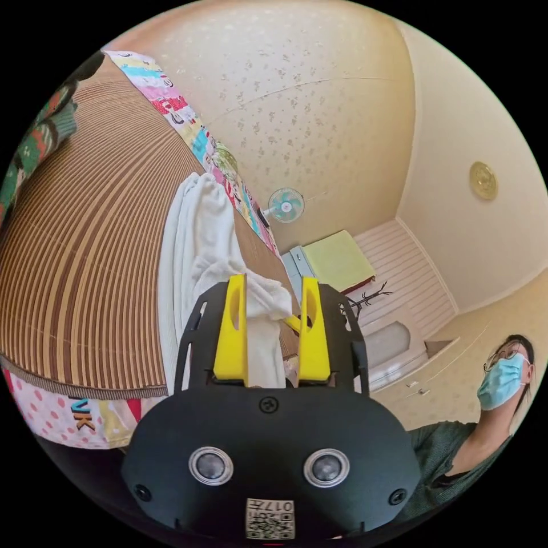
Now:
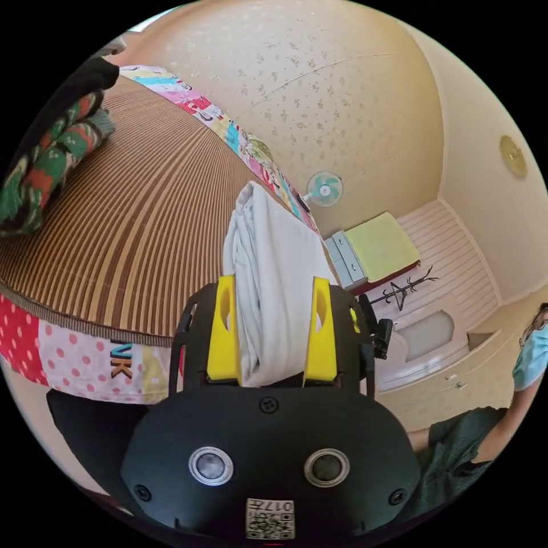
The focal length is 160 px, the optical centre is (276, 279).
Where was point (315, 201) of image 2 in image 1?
[276, 216]
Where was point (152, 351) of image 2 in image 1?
[107, 405]
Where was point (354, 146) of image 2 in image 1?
[320, 165]
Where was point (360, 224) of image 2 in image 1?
[318, 240]
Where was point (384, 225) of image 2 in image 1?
[341, 242]
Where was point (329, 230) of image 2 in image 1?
[286, 245]
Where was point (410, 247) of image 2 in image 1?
[365, 263]
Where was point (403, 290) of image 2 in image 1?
[358, 304]
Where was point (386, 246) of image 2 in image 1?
[341, 263]
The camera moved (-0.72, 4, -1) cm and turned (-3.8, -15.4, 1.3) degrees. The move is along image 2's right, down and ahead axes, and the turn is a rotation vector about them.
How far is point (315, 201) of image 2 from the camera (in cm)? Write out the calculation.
Same point in image 1: (276, 216)
Lens distortion: too large to triangulate
Estimated depth ~ 137.0 cm
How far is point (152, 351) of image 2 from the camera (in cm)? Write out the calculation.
Same point in image 1: (107, 405)
Lens distortion: too large to triangulate
Estimated depth ~ 11.4 cm
